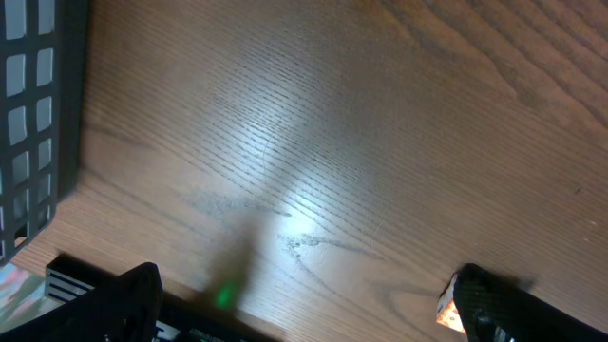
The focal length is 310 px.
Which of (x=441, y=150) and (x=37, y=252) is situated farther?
(x=37, y=252)

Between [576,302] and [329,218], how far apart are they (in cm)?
26.2

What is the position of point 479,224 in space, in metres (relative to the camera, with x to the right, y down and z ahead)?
(0.158, 0.048, 0.279)

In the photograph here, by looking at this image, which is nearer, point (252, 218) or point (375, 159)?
point (375, 159)

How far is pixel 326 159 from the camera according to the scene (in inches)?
10.64

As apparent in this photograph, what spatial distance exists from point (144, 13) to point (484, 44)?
0.824ft

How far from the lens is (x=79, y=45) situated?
9.62 inches

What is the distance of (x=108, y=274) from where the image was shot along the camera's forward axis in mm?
385

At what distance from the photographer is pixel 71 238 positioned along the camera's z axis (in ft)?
1.193

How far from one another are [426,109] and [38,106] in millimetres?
281

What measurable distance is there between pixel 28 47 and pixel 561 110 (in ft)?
1.185

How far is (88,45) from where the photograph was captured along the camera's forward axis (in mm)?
252

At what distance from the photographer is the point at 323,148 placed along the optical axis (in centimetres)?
26.6

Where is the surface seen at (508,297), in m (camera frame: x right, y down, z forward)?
(0.048, 0.030, 0.072)

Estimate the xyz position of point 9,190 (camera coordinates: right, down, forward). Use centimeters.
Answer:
(-20.9, 1.3, 21.5)

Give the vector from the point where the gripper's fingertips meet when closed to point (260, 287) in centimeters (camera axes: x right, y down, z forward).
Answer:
(-5.2, 10.1, 26.2)

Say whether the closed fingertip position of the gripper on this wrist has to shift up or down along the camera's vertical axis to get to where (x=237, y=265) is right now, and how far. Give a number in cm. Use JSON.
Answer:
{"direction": "down", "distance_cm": 7.2}

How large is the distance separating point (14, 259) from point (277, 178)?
0.383m

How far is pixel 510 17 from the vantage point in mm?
204

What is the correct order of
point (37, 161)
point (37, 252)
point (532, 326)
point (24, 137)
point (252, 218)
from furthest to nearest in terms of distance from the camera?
point (37, 252) → point (252, 218) → point (37, 161) → point (24, 137) → point (532, 326)

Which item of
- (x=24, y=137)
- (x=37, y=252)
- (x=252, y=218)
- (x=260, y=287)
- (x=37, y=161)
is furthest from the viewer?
(x=37, y=252)

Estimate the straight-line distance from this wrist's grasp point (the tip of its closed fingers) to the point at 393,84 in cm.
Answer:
18.4

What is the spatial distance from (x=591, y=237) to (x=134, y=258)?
0.469 meters

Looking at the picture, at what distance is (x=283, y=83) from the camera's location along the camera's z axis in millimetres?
245

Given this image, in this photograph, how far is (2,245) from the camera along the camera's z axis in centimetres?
22.8

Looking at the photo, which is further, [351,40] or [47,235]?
[47,235]

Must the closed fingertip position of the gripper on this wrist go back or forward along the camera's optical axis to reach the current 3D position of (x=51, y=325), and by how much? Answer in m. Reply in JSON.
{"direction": "back", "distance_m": 0.036}
